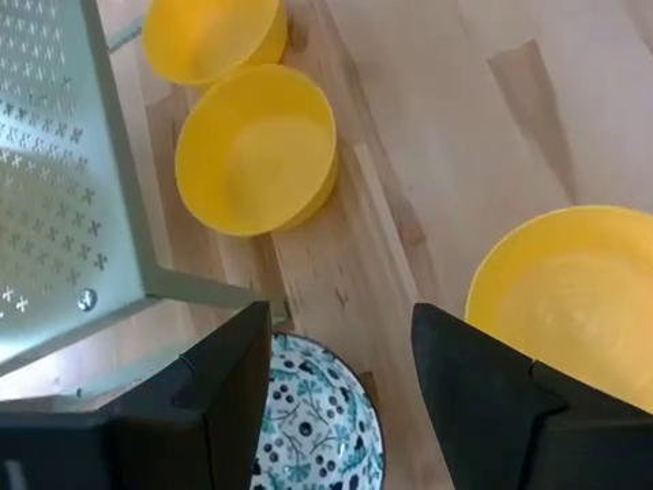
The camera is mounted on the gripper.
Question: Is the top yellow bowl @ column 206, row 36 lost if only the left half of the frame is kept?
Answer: No.

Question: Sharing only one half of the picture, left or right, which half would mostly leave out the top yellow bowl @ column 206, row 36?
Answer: Right.

